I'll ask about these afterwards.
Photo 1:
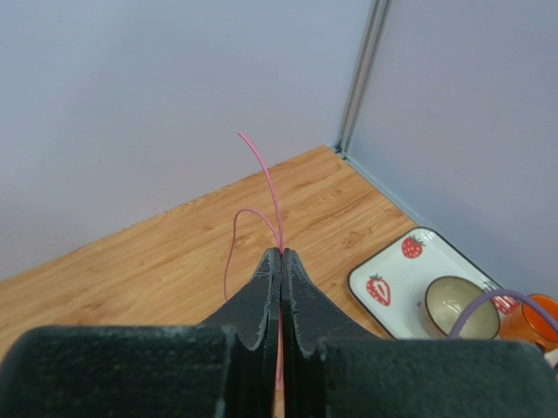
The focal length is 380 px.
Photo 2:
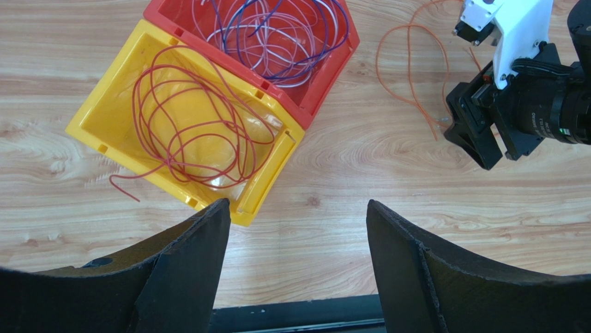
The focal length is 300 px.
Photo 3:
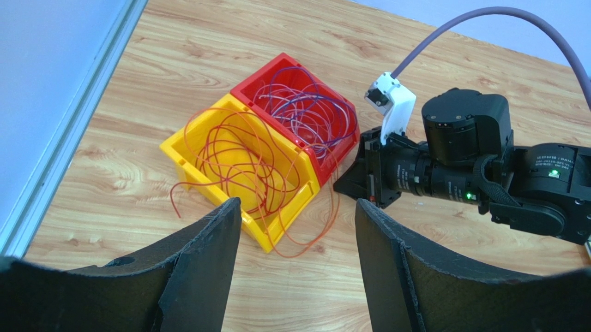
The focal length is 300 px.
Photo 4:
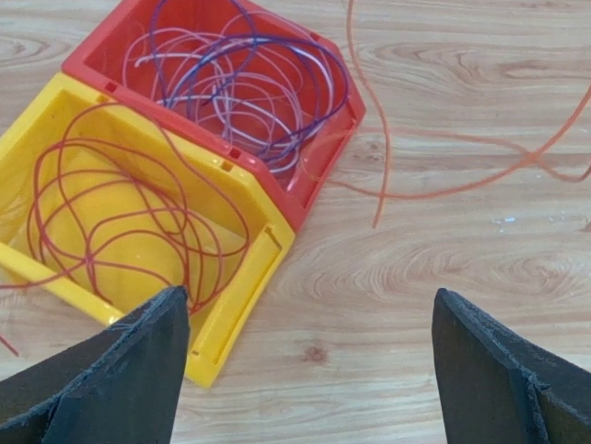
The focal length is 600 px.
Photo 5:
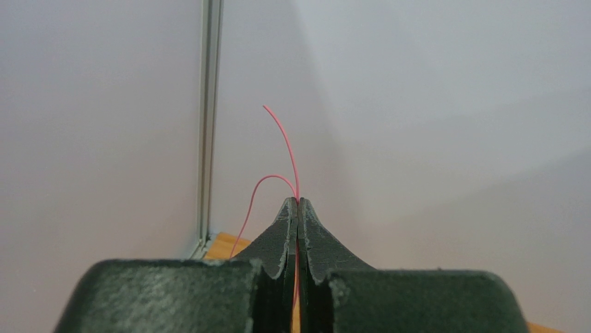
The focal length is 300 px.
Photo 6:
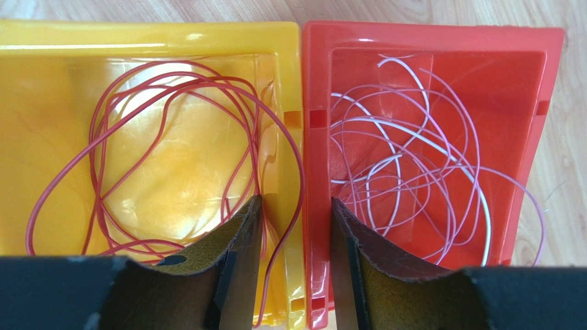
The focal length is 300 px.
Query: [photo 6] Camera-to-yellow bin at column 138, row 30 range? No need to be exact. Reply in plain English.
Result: Its depth is about 11 centimeters.
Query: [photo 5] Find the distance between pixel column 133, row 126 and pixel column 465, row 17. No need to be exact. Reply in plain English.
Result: About 61 centimeters.
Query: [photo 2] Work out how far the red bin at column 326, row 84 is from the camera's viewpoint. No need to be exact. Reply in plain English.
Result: Close to 33 centimeters.
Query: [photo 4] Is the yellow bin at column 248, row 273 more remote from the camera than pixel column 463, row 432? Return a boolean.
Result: true
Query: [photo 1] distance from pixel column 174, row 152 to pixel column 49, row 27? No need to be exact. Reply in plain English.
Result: Best guess: 29 centimeters.
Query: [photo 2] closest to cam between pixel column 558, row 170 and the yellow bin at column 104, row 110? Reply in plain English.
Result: Should be the yellow bin at column 104, row 110.
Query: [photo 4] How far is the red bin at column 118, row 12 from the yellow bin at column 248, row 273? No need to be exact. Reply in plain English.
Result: Looks like 20 centimeters.
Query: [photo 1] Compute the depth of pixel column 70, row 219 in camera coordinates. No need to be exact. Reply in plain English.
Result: About 67 centimeters.
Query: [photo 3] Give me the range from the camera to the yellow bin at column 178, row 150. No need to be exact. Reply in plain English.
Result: 37 centimeters, roughly.
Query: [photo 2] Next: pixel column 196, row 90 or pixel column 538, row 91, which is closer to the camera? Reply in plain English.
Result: I'd say pixel column 538, row 91.
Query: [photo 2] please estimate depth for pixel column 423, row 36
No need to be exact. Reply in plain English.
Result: Estimated at 38 centimeters.
